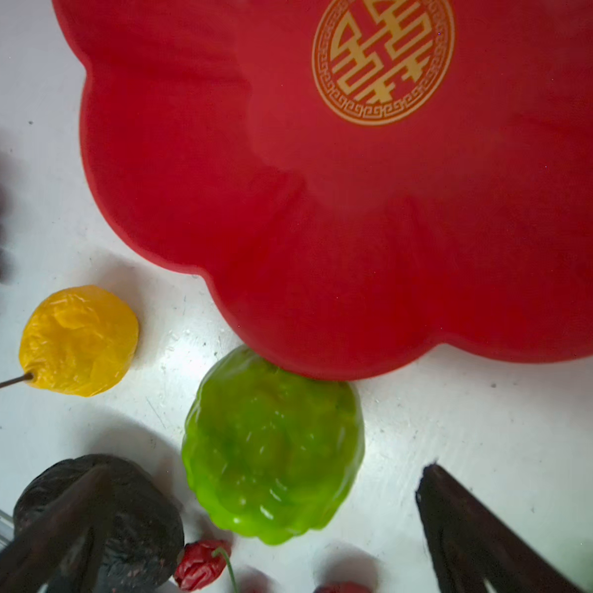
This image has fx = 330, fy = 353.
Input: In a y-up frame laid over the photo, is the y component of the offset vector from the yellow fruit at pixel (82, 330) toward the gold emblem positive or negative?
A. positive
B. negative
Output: A
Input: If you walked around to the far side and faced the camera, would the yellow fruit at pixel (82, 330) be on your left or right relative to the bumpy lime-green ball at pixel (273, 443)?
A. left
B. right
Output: B
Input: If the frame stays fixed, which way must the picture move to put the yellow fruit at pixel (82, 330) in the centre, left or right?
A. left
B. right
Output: B
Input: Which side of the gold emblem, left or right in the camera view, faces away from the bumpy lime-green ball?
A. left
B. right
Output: B
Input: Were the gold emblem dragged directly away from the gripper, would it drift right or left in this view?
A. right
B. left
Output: A
